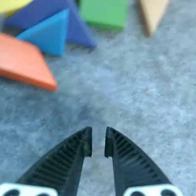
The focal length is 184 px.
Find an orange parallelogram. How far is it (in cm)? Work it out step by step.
Location: (12, 57)
Edges: (6, 76), (18, 40)
Apparent size = √((18 − 6)² + (76 − 40)²) = 38 px
Real size ≈ 2.5 cm
Distance from the camera = focal length × real size / apparent size = 184 × 2.5 / 38 = 12.1 cm
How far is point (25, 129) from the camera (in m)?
0.12
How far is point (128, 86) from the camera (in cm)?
13.9
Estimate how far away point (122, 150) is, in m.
0.10
